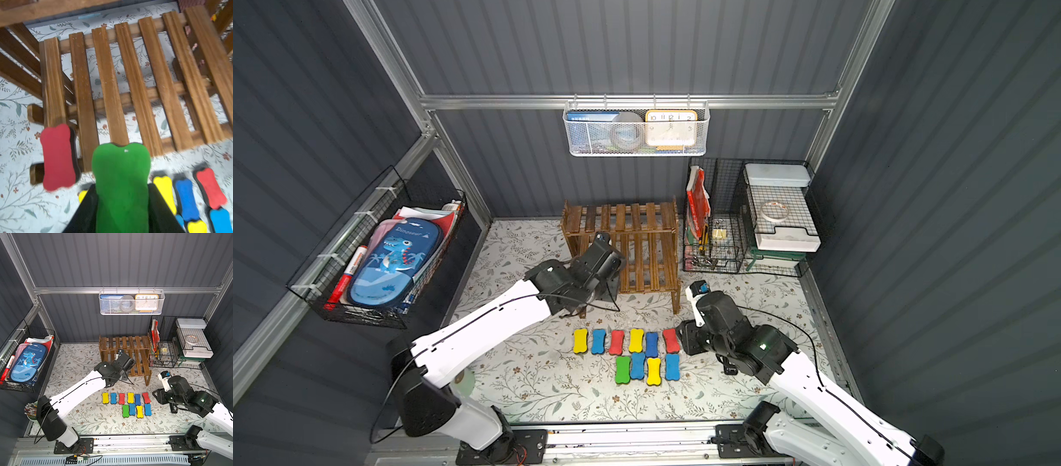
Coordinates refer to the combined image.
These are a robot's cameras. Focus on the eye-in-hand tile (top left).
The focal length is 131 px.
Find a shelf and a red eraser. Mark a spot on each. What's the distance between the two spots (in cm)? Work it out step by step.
Shelf: at (133, 81), depth ≈ 19.4 cm
Red eraser: at (57, 157), depth ≈ 15.0 cm
Gap in the image plane ≈ 13.0 cm
Depth gap = 19.4 - 15.0 = 4.4 cm
Distance = √(gap in the image plane² + depth gap²) = √(13.0² + 4.4²) = 13.7 cm
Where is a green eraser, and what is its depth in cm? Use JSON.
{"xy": [121, 181], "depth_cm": 8.4}
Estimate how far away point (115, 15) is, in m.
0.410
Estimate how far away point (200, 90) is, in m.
0.181
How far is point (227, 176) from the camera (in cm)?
29.1
